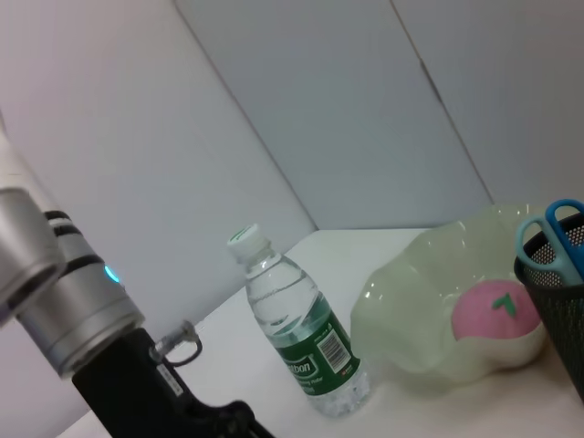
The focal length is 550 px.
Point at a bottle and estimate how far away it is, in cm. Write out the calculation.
Position in the image: (300, 328)
Edge pixels: (238, 232), (357, 409)
Span in the image = sqrt((357 - 238)^2 + (409 - 232)^2) = 213 px
Actual span: about 18.3 cm
Depth = focal length * actual span / span in the image = 550 * 18.3 / 213 = 47.3 cm
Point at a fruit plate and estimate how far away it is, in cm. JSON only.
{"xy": [410, 311], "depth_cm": 52.5}
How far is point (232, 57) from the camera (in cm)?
84.3
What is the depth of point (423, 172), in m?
0.68
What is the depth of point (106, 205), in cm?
85.1
